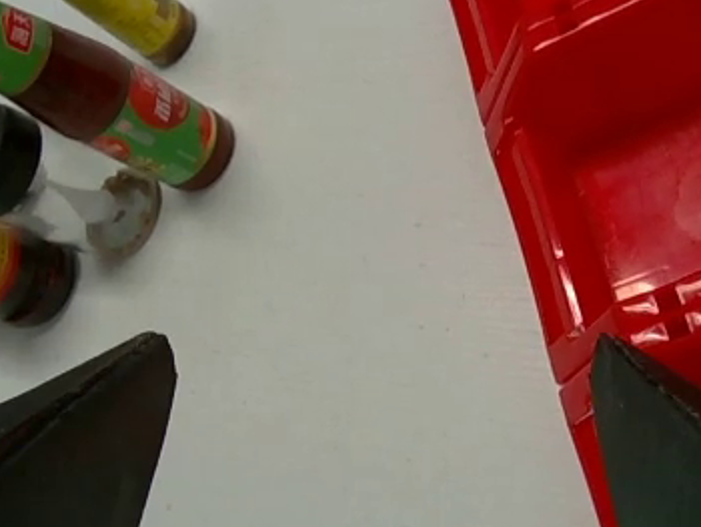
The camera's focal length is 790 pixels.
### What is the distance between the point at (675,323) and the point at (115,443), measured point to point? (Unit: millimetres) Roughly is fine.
185 millimeters

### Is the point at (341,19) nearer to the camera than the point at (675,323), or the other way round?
The nearer one is the point at (675,323).

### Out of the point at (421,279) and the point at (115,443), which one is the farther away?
The point at (421,279) is the more distant one.

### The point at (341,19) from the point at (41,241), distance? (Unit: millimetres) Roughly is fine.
My estimate is 237 millimeters.

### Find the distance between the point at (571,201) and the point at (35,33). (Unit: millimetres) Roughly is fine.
My estimate is 262 millimeters.

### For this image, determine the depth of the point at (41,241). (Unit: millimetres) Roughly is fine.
Looks like 515 millimeters.

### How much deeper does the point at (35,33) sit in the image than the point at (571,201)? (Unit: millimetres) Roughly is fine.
52 millimeters farther.

